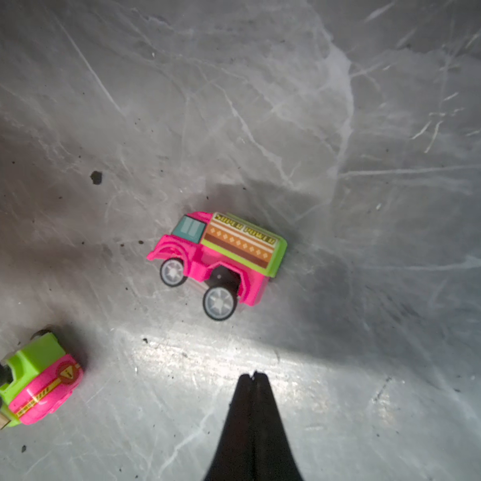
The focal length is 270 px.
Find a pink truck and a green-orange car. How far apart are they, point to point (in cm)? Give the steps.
Pink truck: pixel (217, 249), depth ~ 10.4 cm
Green-orange car: pixel (38, 376), depth ~ 13.0 cm
Offset in the image plane ~ 10.7 cm
Depth offset = 13.0 - 10.4 = 2.6 cm
Distance = sqrt(offset in the image plane**2 + depth offset**2) = sqrt(10.7**2 + 2.6**2) = 11.0 cm
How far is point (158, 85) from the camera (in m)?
0.135
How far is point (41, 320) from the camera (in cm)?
15.6
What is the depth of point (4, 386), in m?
0.129
